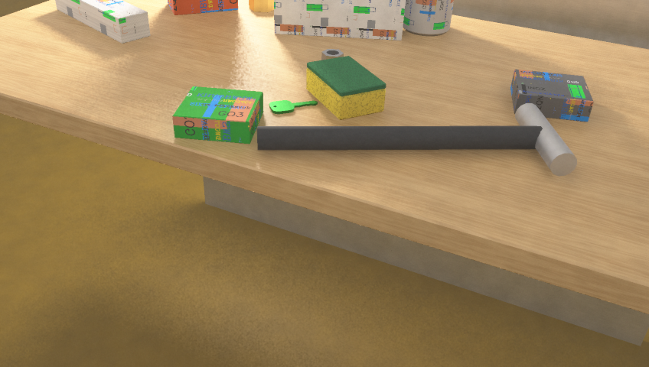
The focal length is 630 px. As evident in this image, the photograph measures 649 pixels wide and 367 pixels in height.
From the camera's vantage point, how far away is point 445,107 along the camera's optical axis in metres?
0.75

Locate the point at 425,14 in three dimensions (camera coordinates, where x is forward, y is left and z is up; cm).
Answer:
(92.9, -14.9, 24.9)

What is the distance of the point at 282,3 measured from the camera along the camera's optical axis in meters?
0.91

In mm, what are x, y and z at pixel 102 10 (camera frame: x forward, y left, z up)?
(890, 312, 244)

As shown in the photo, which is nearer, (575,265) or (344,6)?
(575,265)

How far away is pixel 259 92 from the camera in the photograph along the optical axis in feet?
2.31

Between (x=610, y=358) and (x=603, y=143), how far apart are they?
0.76 m

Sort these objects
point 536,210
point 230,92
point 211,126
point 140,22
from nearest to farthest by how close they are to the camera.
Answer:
1. point 536,210
2. point 211,126
3. point 230,92
4. point 140,22

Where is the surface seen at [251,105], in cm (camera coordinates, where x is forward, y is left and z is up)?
(68.0, 7.9, 8.4)

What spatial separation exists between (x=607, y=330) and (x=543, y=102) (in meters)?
0.80

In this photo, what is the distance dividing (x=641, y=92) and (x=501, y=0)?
0.36 meters

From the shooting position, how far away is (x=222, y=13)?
1.01m

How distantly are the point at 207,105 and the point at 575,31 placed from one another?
694mm

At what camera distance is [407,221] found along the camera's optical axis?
0.57 m

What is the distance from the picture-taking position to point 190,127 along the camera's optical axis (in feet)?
2.16

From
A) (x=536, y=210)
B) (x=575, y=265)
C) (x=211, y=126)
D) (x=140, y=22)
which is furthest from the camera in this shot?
(x=140, y=22)

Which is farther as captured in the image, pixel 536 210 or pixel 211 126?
pixel 211 126

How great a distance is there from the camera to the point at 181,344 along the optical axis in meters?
1.27

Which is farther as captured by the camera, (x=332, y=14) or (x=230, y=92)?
(x=332, y=14)

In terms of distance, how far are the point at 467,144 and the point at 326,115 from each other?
0.17 m

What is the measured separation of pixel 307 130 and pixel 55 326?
91.9 cm

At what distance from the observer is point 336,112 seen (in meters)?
0.71

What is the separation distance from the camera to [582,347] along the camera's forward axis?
1.30 m
